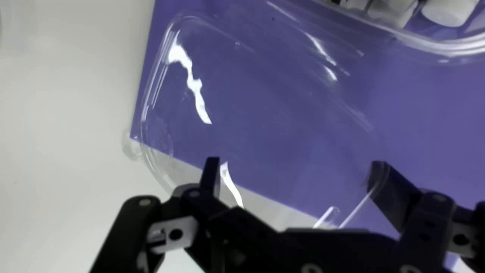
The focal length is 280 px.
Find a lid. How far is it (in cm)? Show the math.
Location: (244, 104)
Edges: (149, 78), (377, 138)
Apparent span = √((377 − 149)² + (138 − 78)²) = 236 px
Physical span ≈ 18.8 cm
Distance from the camera = focal length × physical span / apparent span = 280 × 18.8 / 236 = 22.3 cm
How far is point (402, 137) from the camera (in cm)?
17.7
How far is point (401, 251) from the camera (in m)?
0.076
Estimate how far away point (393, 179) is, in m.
0.135
